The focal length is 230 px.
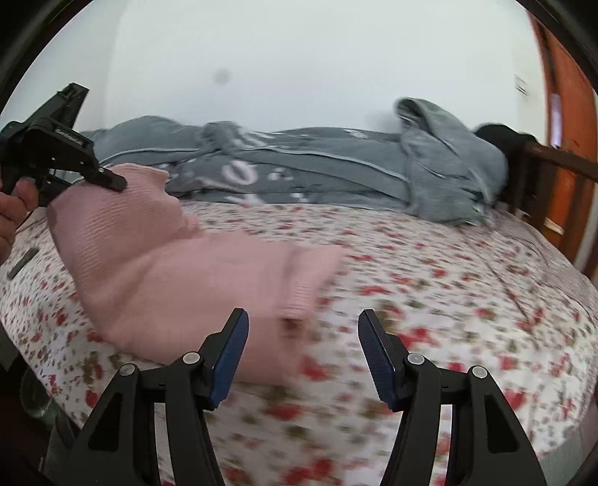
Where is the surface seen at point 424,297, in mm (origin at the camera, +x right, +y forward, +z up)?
(142, 241, -50)

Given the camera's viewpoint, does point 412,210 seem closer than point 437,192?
No

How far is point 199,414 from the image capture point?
4.8cm

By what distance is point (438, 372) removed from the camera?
0.204ft

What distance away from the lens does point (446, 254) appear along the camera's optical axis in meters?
0.358

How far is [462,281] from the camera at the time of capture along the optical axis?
0.898 ft

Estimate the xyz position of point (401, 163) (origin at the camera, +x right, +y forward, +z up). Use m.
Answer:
(0.255, 0.528, 0.237)

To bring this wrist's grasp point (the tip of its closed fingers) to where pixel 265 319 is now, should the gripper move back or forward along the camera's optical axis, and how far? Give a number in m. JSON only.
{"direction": "forward", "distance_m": 0.038}

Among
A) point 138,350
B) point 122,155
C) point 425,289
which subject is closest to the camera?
point 138,350

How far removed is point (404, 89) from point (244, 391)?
1.027 metres

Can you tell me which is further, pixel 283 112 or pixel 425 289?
pixel 283 112

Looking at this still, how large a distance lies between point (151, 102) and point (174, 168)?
58.4cm

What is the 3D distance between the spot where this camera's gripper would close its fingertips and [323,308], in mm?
98

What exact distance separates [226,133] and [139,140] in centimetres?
31.3

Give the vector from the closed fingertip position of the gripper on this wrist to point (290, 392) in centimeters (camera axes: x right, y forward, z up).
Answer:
(-1.1, 2.5, -6.9)

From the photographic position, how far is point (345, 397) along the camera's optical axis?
0.149 metres

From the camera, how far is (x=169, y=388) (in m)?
0.055

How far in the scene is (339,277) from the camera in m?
0.274

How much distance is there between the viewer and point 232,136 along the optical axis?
0.597m

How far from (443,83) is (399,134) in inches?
14.08

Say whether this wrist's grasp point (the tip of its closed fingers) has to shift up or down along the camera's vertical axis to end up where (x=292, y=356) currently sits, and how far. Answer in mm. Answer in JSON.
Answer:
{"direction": "down", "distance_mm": 43}

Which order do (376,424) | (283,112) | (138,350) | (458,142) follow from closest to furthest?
(376,424), (138,350), (458,142), (283,112)

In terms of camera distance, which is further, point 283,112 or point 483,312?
point 283,112

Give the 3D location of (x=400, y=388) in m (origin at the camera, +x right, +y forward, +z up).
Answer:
(0.033, 0.064, -0.045)

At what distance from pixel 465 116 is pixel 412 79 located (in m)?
0.283

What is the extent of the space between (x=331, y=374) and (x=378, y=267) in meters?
0.176

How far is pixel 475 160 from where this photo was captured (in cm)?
44.2
